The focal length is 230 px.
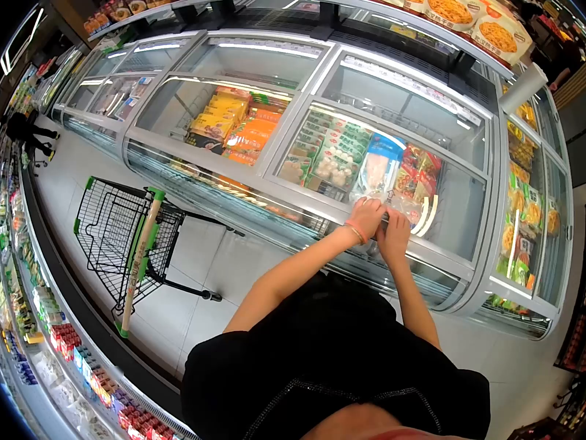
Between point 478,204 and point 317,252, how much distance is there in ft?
1.985

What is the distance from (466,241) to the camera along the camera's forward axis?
0.564m

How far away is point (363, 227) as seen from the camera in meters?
0.480

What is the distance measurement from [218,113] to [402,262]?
3.702 feet

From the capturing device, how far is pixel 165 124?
915mm

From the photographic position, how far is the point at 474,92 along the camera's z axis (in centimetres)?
59.8

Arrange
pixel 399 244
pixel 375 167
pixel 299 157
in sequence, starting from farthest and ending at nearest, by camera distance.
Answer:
pixel 299 157 > pixel 375 167 > pixel 399 244

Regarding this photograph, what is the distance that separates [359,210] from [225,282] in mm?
1240

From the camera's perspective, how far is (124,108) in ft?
3.582

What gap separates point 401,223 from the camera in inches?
19.66

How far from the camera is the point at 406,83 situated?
0.687 metres

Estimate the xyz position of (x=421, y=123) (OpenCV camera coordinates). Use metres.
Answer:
(0.593, -0.452, 0.856)

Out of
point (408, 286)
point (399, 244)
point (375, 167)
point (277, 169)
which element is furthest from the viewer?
point (375, 167)

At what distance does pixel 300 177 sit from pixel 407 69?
2.184ft

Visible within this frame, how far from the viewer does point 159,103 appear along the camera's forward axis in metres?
0.807

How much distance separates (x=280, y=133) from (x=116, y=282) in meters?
0.969

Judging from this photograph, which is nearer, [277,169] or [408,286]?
[408,286]

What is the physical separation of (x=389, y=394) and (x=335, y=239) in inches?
12.77

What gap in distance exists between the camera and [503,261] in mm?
714

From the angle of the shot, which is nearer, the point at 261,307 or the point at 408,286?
the point at 261,307

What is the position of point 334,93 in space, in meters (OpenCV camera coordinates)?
(0.201, -0.635, 0.995)

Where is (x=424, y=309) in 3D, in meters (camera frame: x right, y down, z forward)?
(0.282, 0.195, 0.399)

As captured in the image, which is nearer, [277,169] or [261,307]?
[261,307]
